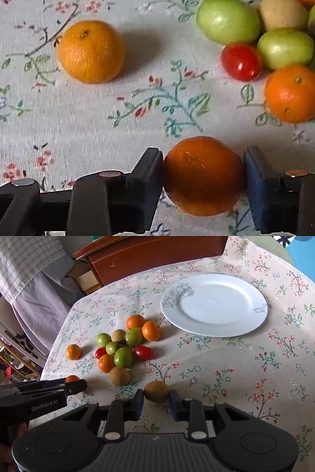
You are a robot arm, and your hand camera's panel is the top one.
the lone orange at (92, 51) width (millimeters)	36
